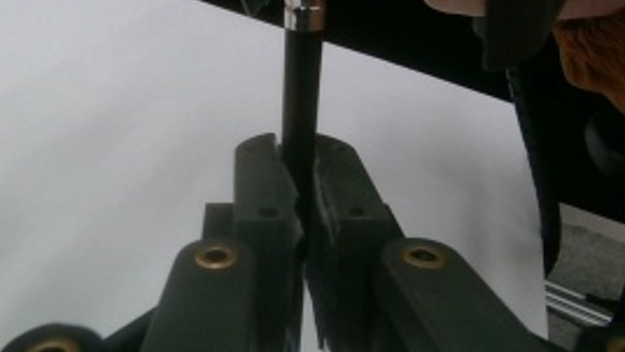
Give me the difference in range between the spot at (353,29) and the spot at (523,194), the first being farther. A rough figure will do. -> 0.63 meters.
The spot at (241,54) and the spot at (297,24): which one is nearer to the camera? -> Going with the spot at (297,24).
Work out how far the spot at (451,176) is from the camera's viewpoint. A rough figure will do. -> Somewhere near 0.38 meters.
